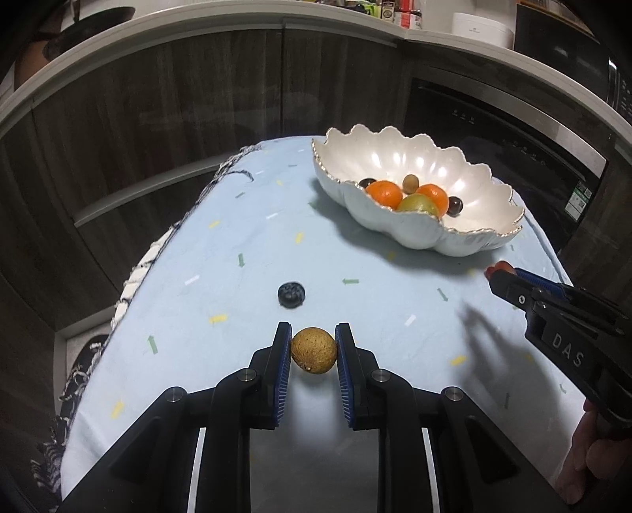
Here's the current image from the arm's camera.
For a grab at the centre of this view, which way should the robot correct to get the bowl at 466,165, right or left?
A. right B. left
A
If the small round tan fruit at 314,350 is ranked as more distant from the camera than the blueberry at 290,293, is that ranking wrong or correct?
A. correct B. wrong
B
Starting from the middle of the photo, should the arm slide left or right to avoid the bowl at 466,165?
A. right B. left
B
